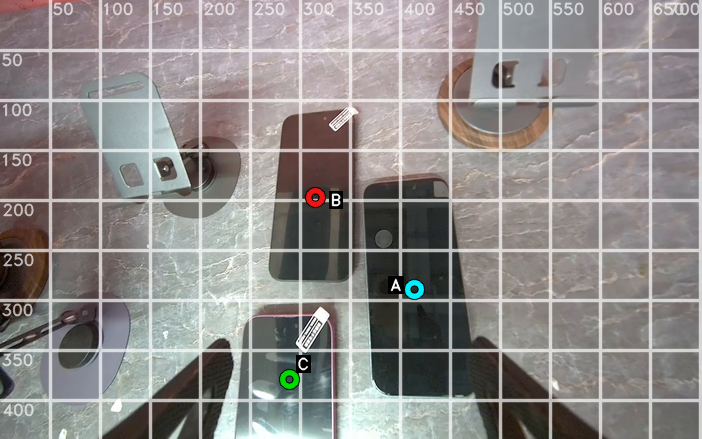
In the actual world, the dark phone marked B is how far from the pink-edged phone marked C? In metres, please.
0.131

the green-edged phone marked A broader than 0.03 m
Yes

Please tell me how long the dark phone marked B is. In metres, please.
0.146

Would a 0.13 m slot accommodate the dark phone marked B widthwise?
Yes

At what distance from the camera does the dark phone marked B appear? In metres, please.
0.215

